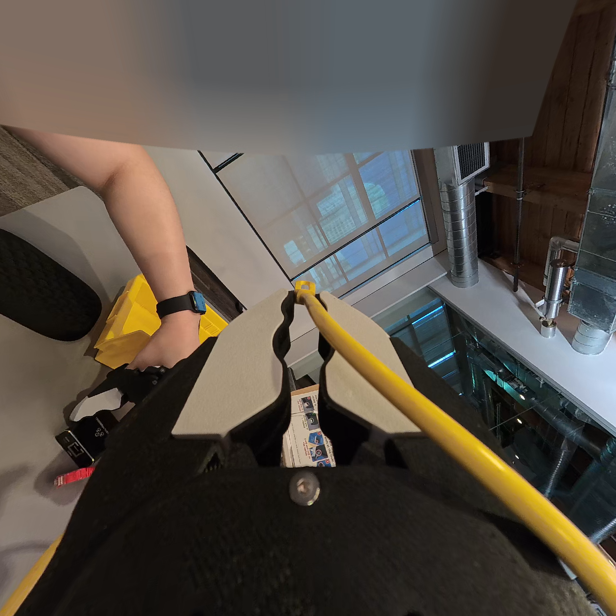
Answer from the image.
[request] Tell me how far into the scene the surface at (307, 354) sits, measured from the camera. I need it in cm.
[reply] 375.8 cm.
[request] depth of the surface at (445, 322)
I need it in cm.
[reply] 493.4 cm.
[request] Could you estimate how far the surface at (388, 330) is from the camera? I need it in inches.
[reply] 185.5 in.
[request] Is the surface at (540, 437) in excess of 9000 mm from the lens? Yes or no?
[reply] No.
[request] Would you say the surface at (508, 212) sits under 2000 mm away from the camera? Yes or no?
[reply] No.
